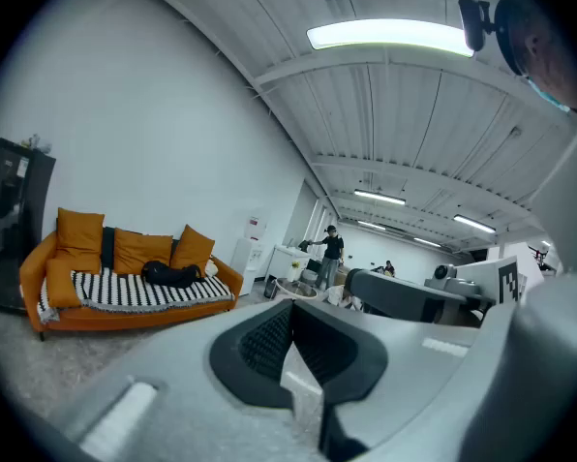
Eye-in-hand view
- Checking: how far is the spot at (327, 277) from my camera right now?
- approx. 136.2 in
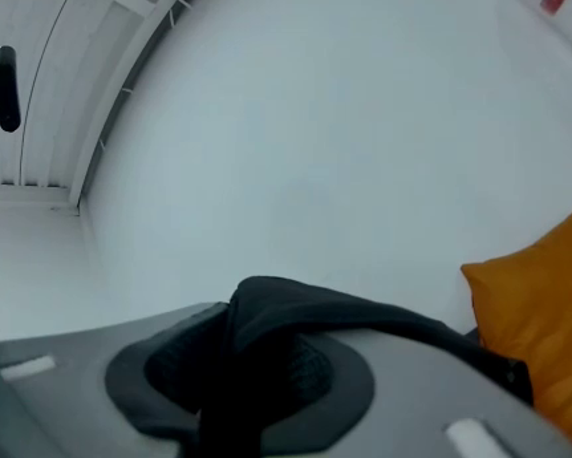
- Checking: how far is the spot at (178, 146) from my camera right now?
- approx. 31.2 in
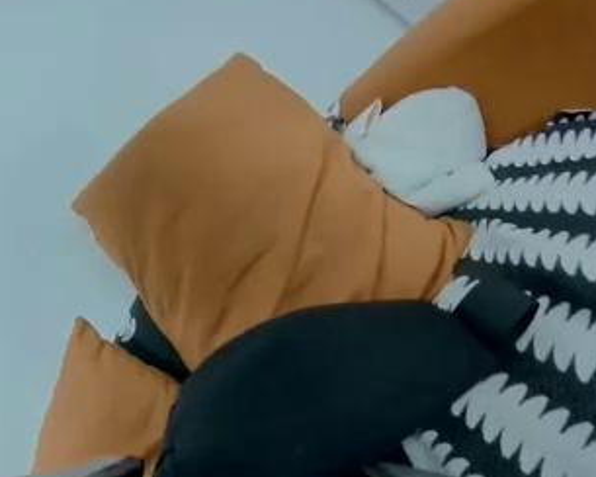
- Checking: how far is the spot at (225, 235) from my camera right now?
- approx. 13.4 in
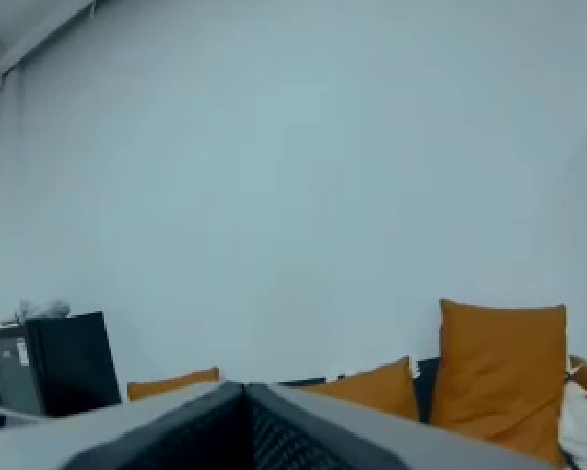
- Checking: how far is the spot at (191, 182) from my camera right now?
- approx. 46.9 in
